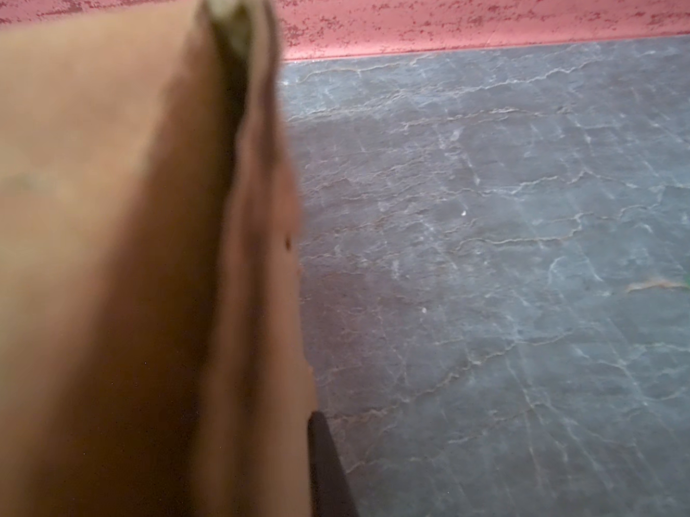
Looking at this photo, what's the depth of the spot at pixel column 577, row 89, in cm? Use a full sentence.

The distance from the camera to the spot at pixel column 577, row 89 is 26.4cm.

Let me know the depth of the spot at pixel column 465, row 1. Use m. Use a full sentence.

The spot at pixel column 465, row 1 lies at roughly 0.279m from the camera.

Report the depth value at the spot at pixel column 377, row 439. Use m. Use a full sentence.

Relative to the camera, the spot at pixel column 377, row 439 sits at a depth of 0.161m.

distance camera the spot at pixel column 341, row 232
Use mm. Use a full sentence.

The spot at pixel column 341, row 232 has a depth from the camera of 206mm.

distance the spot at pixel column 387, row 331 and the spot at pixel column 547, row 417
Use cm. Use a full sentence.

distance from the spot at pixel column 387, row 331 to the spot at pixel column 547, row 417 is roughly 7.3cm

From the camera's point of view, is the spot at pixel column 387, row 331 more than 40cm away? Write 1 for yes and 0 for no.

0

